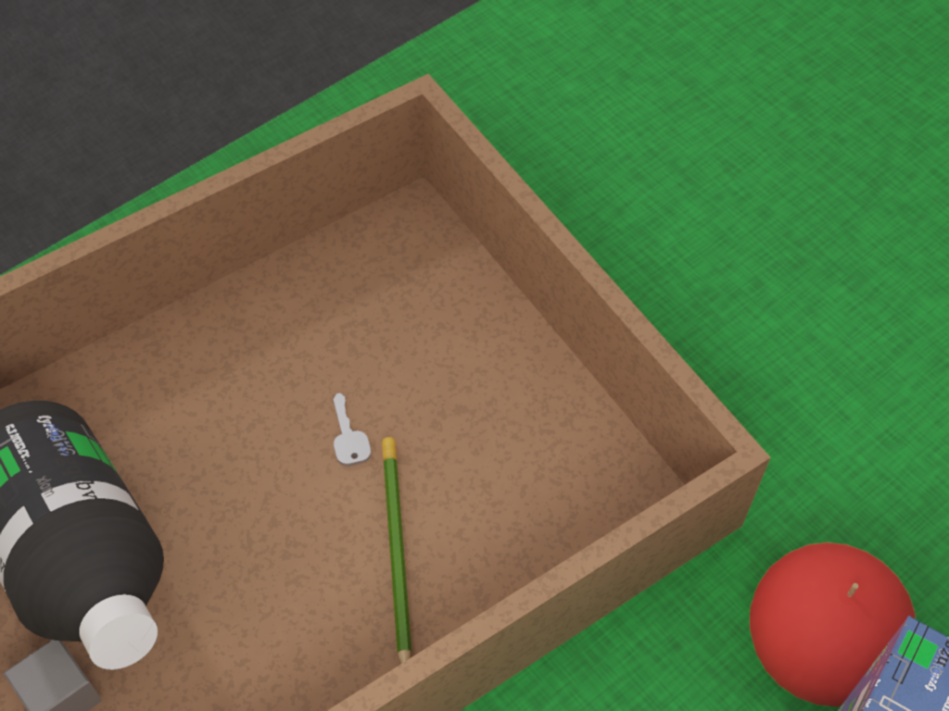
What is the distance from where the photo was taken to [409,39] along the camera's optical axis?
1775 millimetres

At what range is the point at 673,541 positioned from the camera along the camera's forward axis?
654mm

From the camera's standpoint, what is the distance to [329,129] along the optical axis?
29.72 inches

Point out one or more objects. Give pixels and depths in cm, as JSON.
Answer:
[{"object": "pencil", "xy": [397, 550], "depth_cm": 68.8}, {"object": "bottle", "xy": [73, 537], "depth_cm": 59.2}]

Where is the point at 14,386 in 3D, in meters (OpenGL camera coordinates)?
(-0.253, -0.017, -0.746)

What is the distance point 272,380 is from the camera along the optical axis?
2.461ft

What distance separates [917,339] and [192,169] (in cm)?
44.3

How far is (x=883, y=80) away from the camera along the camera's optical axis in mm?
885

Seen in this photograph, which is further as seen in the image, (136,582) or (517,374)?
(517,374)

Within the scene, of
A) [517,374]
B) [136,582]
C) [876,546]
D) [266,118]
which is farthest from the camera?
[266,118]

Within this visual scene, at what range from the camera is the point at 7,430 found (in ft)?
2.127

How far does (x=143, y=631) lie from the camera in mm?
587

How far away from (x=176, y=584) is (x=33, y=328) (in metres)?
0.160

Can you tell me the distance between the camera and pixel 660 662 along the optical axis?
26.32 inches

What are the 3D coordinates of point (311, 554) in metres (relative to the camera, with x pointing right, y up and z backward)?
(-0.083, -0.102, -0.694)

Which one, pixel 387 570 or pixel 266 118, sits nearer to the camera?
pixel 387 570

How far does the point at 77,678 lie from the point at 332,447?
17.8cm

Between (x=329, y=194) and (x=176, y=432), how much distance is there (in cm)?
16.6
